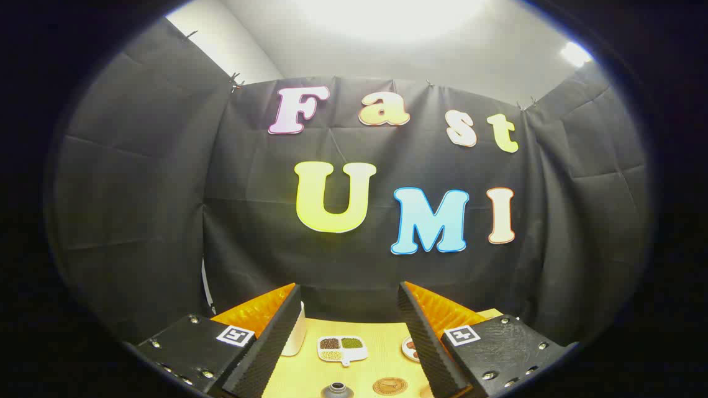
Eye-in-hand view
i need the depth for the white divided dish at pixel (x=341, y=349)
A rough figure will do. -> 18 inches.
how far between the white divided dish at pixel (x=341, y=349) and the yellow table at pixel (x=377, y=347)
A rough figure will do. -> 5 inches.
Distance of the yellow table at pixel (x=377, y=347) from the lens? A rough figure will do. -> 19 inches.
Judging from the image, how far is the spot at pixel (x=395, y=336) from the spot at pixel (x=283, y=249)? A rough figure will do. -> 23 inches.
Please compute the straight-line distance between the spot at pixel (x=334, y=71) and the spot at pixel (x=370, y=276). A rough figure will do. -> 104 inches.
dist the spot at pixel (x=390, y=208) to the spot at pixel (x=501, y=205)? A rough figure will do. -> 22 inches.
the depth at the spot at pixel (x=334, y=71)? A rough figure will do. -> 83 inches.
